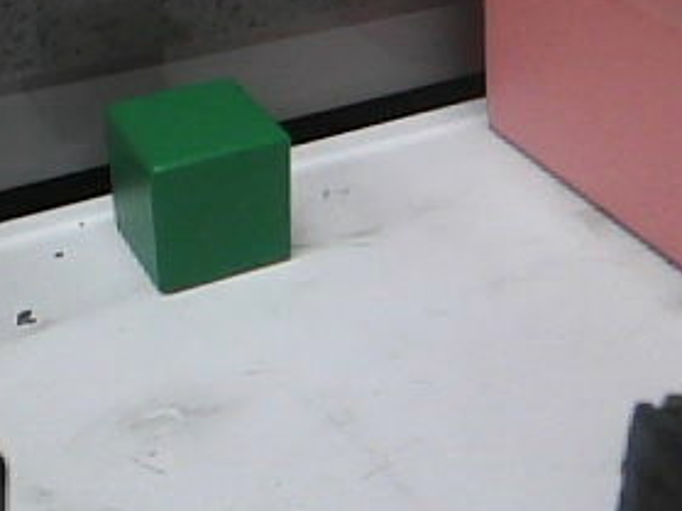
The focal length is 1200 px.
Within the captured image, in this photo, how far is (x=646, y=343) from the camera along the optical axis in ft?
1.241

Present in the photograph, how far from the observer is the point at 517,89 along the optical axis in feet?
1.505

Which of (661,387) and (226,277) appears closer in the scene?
(661,387)

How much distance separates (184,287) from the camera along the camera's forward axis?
0.400 m

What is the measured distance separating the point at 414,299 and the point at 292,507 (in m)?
0.098

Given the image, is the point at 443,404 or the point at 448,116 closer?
the point at 443,404

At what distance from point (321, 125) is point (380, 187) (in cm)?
4.7

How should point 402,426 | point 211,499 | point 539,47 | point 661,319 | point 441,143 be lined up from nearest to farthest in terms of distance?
point 211,499
point 402,426
point 661,319
point 539,47
point 441,143

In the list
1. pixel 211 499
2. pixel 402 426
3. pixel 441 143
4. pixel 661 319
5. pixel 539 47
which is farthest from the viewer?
pixel 441 143

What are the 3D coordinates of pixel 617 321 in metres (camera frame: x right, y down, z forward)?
(0.088, 0.021, 0.386)

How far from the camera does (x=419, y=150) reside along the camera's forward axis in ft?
1.564

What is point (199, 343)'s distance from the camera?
0.379 m

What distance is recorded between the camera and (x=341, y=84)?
475 millimetres

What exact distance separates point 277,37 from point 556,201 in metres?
0.121

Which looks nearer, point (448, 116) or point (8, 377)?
point (8, 377)

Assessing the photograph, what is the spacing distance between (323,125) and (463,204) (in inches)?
2.97

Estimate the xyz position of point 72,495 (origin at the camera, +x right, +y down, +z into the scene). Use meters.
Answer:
(-0.072, 0.064, 0.326)

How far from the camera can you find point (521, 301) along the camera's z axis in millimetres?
395

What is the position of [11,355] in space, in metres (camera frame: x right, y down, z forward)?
(-0.102, 0.031, 0.373)

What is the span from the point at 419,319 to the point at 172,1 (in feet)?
0.467

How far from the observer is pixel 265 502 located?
325 millimetres

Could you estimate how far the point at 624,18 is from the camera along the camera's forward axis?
38.6cm

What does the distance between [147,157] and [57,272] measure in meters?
0.059
